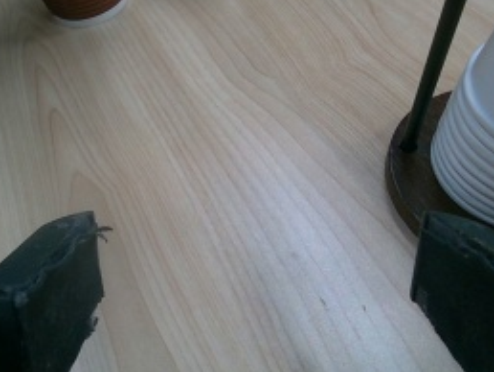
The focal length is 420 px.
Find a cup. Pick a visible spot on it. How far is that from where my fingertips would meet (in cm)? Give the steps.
Where the fingertips would meet: at (256, 236), depth ≈ 11.2 cm
Cup: at (81, 4), depth ≈ 29.9 cm
Forward = object depth - fingertip depth = 29.9 - 11.2 = 18.7 cm
Right of the fingertips ≈ -11.1 cm
Down from the fingertips ≈ -15.6 cm
Distance = √(forward² + right² + down²) = √(18.7² + (-11.1)² + (-15.6)²) = 26.8 cm
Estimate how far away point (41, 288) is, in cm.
6.8
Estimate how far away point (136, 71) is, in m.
0.276
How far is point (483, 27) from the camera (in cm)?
25.8
